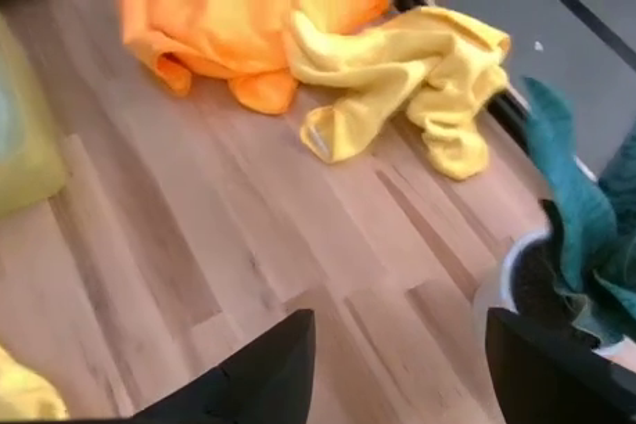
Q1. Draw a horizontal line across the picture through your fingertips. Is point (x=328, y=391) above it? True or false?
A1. False.

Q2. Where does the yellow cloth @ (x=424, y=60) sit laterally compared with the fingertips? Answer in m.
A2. 0.046 meters right or so.

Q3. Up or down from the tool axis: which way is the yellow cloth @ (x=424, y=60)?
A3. The gripper should go up.

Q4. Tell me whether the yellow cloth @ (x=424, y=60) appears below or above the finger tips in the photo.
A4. The yellow cloth @ (x=424, y=60) appears above the finger tips in the photo.

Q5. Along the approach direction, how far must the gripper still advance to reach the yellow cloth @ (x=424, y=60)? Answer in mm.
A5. Roughly 360 millimeters.

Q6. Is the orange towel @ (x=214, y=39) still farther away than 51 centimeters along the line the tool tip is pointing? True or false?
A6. false

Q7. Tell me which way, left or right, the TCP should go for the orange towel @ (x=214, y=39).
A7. Left for the orange towel @ (x=214, y=39).

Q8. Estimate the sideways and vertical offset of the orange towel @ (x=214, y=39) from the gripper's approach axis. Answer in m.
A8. Move the gripper 0.162 meters left and 0.097 meters up.

